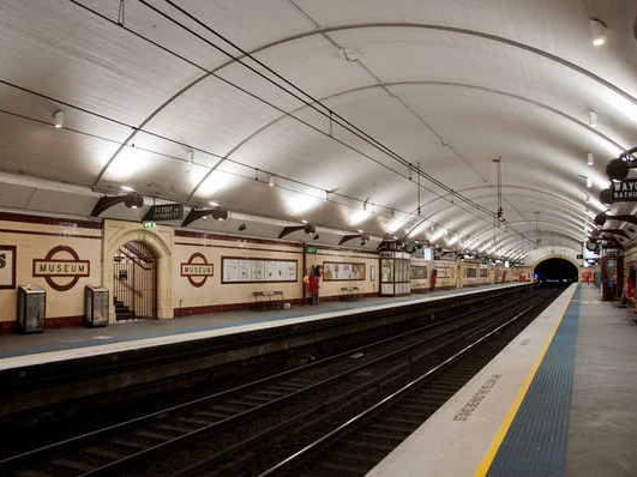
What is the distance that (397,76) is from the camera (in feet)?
40.7

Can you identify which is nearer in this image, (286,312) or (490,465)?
(490,465)

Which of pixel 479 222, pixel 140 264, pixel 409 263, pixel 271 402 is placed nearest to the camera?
pixel 271 402

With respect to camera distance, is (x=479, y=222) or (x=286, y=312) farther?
(x=479, y=222)

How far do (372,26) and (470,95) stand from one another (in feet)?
14.0

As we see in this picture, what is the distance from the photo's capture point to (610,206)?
63.8ft

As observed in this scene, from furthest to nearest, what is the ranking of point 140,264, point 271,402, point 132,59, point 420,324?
point 420,324 → point 140,264 → point 132,59 → point 271,402

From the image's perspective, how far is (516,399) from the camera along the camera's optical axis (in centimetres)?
661

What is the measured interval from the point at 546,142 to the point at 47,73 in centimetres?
1383

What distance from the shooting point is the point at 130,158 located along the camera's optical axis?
42.8ft

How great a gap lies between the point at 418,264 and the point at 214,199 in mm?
22795

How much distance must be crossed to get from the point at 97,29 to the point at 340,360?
8.96 m

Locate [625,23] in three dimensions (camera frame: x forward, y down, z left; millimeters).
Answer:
(6463, -2858, -4076)

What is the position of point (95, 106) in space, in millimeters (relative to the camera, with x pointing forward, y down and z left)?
(10868, -2923, 4919)

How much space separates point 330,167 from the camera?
59.4 ft

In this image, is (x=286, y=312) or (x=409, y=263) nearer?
(x=286, y=312)

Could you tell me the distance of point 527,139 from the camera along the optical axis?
636 inches

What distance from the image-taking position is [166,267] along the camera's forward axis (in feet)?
51.6

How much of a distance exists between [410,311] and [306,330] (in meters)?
8.72

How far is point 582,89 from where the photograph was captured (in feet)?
31.4

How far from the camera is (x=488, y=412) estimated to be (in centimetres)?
607

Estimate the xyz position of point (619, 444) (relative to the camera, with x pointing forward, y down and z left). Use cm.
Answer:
(485, 205, -300)

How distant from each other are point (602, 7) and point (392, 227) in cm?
2290
